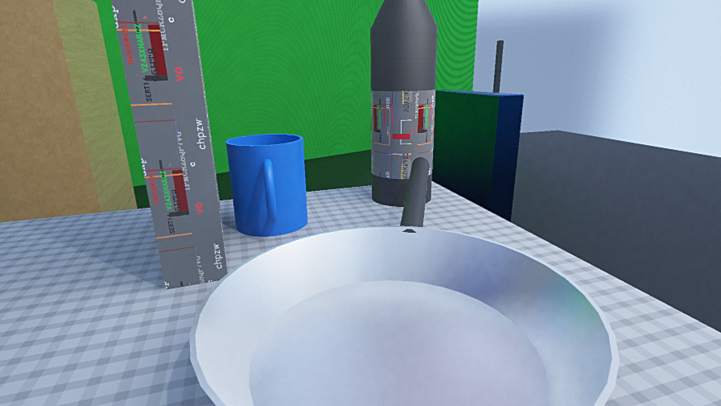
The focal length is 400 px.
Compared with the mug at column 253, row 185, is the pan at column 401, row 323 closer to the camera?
Yes.
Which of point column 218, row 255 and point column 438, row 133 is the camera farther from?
Point column 438, row 133, I'd say.
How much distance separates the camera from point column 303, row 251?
Somewhere near 33.8cm.
